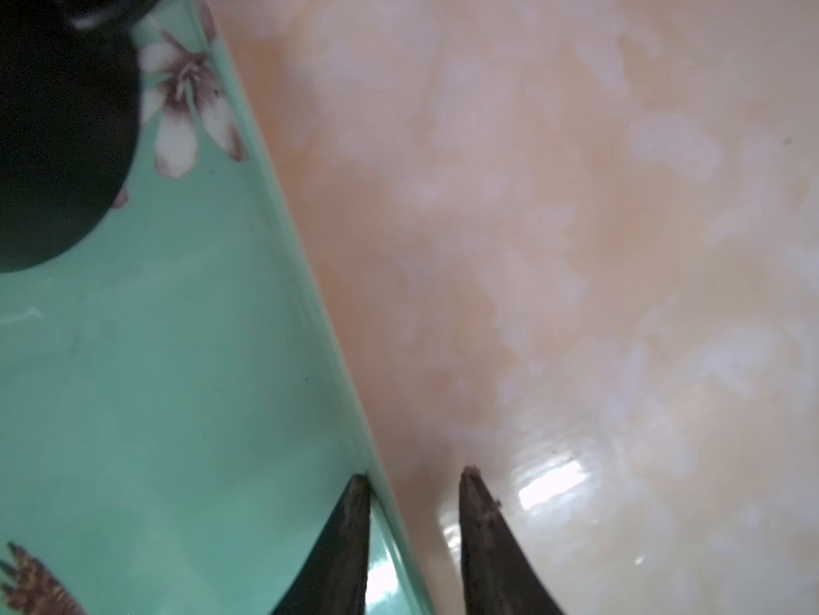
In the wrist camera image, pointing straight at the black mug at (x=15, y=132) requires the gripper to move up.
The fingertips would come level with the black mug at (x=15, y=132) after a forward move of 1.9 centimetres.
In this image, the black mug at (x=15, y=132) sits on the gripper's left.
